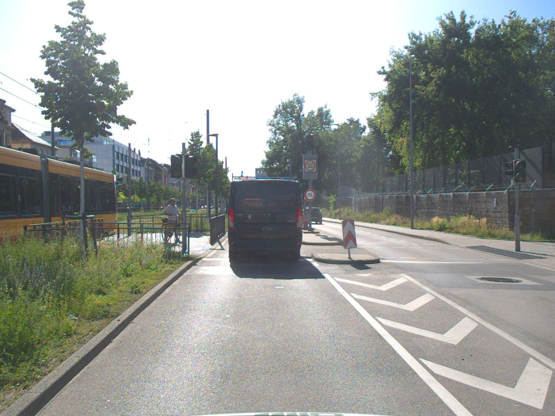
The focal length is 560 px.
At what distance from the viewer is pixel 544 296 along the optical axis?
992 centimetres

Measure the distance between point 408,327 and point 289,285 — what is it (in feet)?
12.9

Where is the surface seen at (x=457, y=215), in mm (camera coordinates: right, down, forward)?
(10138, 385, 31702)

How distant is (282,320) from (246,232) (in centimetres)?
720

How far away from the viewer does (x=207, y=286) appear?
10.6m

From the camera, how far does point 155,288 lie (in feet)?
30.6

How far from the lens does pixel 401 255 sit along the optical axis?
17564 mm

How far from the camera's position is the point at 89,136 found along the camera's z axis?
541 inches

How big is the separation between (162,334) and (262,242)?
8.10 m

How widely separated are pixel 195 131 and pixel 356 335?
95.1 feet

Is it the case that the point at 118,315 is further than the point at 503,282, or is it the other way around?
the point at 503,282

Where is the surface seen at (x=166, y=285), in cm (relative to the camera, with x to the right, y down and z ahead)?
(-196, 130, 986)

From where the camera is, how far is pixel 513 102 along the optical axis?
135 feet

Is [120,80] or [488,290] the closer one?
[488,290]

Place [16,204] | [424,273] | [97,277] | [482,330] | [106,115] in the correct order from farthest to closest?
[16,204] > [106,115] > [424,273] > [97,277] > [482,330]

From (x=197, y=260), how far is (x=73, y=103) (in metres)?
4.83

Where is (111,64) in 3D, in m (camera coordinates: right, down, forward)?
(-4.06, -3.36, 13.66)

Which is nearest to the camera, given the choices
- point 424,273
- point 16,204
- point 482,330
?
point 482,330

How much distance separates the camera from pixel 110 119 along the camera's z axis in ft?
46.2

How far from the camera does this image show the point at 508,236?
956 inches

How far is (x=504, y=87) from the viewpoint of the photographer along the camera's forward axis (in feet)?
137

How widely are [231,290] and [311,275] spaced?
2892mm

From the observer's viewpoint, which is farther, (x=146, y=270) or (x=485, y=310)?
(x=146, y=270)
